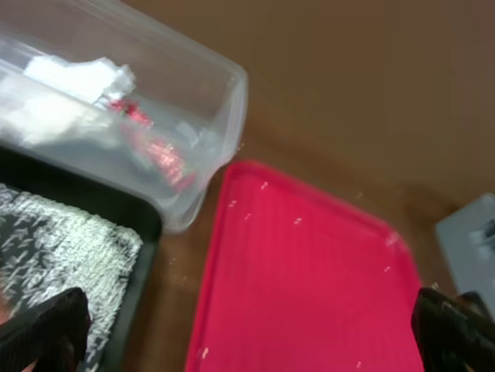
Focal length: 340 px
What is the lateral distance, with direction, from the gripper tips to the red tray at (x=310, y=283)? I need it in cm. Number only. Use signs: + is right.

6.4

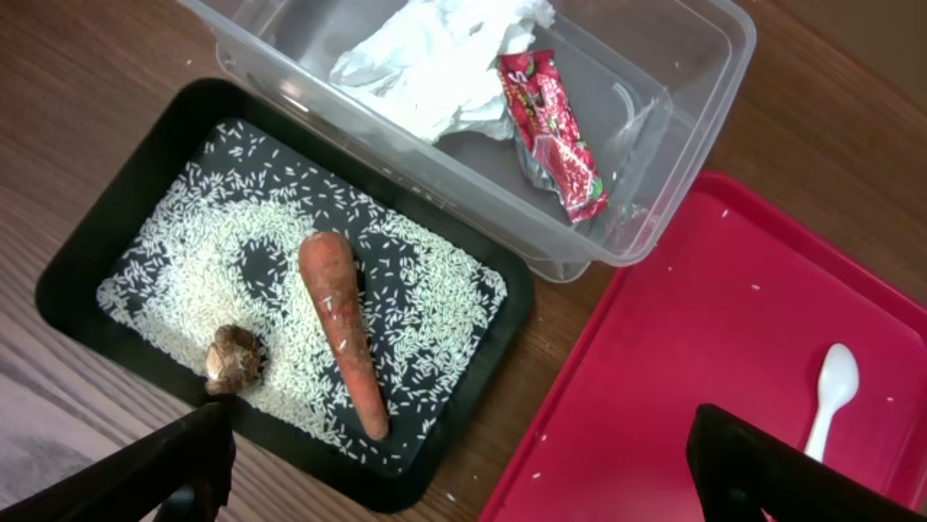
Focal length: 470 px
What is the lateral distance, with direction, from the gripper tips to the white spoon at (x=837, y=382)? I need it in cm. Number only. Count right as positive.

29.8

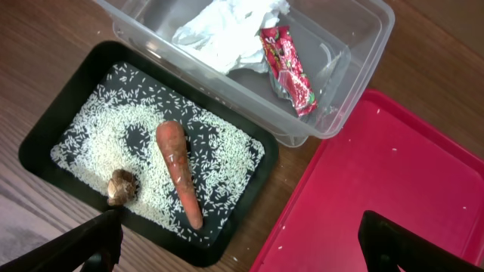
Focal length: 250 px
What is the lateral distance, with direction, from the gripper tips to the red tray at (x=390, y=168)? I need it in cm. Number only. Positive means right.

22.8

